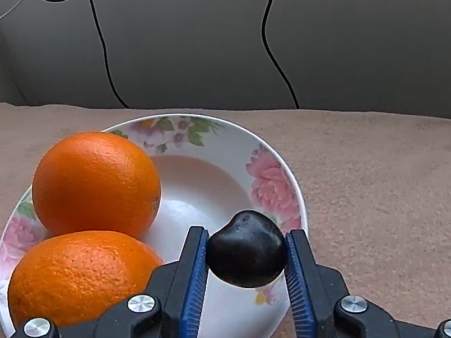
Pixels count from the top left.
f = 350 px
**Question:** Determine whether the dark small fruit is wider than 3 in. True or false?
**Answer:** false

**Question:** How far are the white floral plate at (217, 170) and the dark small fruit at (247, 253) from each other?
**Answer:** 4.0 in

